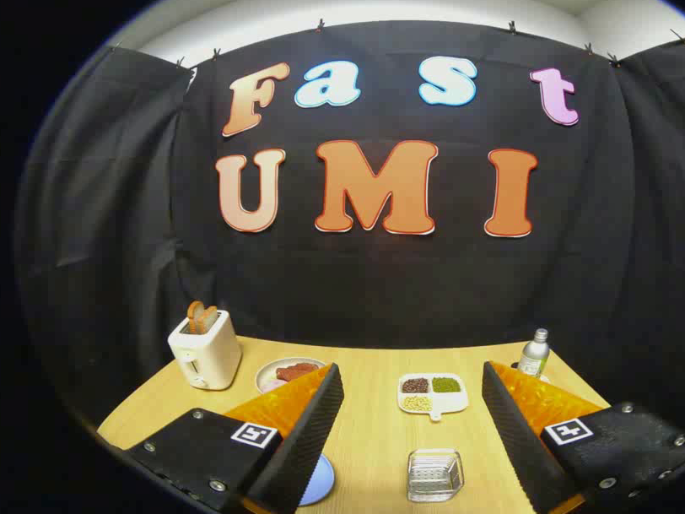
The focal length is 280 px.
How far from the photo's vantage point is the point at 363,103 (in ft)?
2.521

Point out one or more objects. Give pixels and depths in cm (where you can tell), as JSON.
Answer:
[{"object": "pale blue plate", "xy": [320, 480]}, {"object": "wooden table", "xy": [371, 438], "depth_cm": 42.0}, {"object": "small bottle", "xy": [533, 353], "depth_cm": 41.0}, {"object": "white toaster", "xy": [205, 349], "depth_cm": 54.2}, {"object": "small square see-through cutlery holder", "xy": [434, 475]}]

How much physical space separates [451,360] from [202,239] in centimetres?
101.6

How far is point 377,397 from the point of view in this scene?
21.76 inches

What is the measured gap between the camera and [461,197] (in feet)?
2.438

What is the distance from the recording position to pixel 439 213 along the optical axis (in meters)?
0.767

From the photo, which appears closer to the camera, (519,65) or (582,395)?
(582,395)

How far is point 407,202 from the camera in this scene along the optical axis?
782mm

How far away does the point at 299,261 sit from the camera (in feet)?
2.965

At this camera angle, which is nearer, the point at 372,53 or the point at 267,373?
the point at 267,373

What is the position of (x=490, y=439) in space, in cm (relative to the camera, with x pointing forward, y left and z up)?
(34.8, -24.0, -39.5)

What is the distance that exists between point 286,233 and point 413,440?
29.76 inches

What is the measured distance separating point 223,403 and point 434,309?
0.688 metres

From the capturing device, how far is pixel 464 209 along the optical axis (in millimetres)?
747

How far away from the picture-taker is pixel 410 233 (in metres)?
0.796

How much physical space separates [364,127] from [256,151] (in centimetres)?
39.5

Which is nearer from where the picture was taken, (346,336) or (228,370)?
(228,370)

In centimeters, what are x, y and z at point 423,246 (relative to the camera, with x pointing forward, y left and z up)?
(79.3, -23.7, 3.5)
